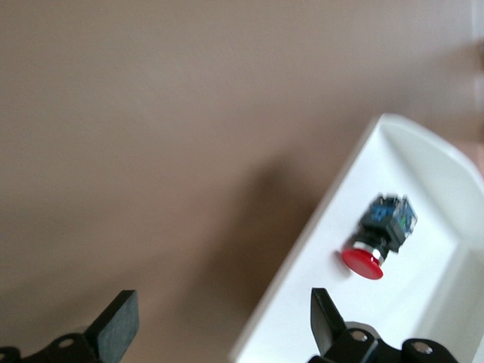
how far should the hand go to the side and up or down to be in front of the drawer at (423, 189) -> 8.7 inches to the right, 1.6 inches up
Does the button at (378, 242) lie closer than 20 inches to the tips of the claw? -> Yes
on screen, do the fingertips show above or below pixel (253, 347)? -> Above
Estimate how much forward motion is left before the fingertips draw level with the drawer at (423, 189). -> Roughly 7.2 inches
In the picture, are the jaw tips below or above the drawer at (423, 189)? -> Below
